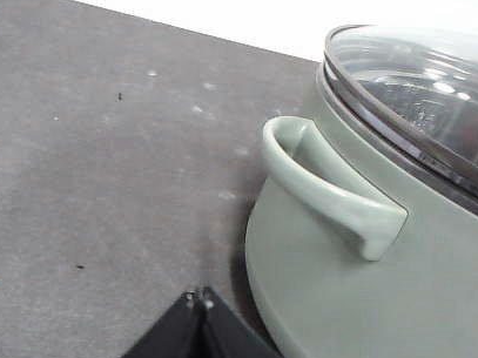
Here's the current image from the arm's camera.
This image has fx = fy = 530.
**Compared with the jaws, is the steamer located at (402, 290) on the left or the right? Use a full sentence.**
From the hand's current position, the steamer located at (402, 290) is to the right.

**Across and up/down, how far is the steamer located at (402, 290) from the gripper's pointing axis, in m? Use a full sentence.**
The alignment correction needed for the steamer located at (402, 290) in gripper coordinates is 0.076 m to the right and 0.031 m down.

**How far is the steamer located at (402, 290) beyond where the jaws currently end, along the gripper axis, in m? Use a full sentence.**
Along the tool axis, the steamer located at (402, 290) sits beyond the tool tip by 0.060 m.

